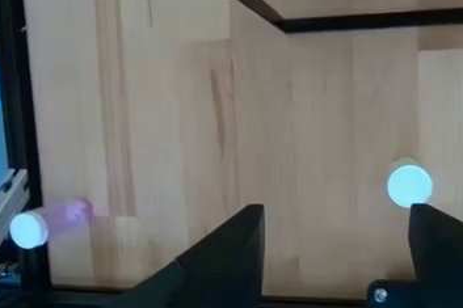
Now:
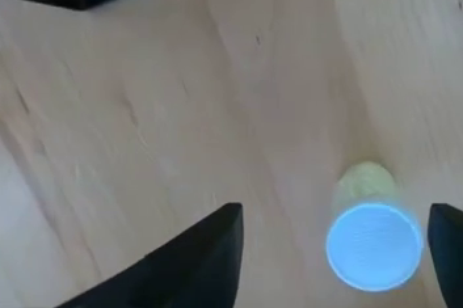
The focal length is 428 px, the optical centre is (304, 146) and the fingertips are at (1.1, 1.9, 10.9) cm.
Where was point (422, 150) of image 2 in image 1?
[441, 160]
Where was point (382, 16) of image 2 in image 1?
[441, 85]
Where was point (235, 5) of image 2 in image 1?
[366, 57]
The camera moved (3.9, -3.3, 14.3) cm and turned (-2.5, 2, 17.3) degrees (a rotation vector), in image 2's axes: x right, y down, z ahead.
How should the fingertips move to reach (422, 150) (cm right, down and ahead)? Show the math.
Same point in image 1: (441, 160)
Lens distortion: small
With the camera's turn undone = (441, 160) rotated by (2.5, -2, -17.3) degrees = (420, 103)
Shift in y = 103 - 150 = -47 px
Pixels from centre = 103 - 146 = -43 px
Depth = (focal length * move down - pixels from centre * move ahead) / shift = (428 * (-3.3) - (-43) * 14.3) / (-47) = (-1412.4 - (-614.9)) / (-47) = -797.5 / (-47) = 17.0 cm
Right of the camera = (x - centre x) * depth / focal length = (422 - 304) * 17.0 / 428 = 4.7 cm
Down from the camera = (y - centre y) * depth / focal length = (150 - 146) * 17.0 / 428 = 0.2 cm
From the fingertips = (right, down, depth) - fingertips = (4.7, 0.2, 17.0) - (1.1, 1.9, 10.9) = (3.6, -1.7, 6.1) cm
If I closed now, would that point be between the fingertips? no
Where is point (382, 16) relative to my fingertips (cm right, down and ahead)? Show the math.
Same point in image 1: (441, 85)
Lens distortion: small, but there's too little parallax to triangulate reliably
Depth by eye ≈ 16.3 cm
Right of the camera = (x - centre x) * depth / focal length = (382 - 304) * 16.3 / 428 = 3.0 cm
Down from the camera = (y - centre y) * depth / focal length = (16 - 146) * 16.3 / 428 = -5.0 cm
From the fingertips = (right, down, depth) - fingertips = (3.0, -5.0, 16.3) - (1.1, 1.9, 10.9) = (1.9, -6.9, 5.4) cm
If I closed now, would that point be between the fingertips? no
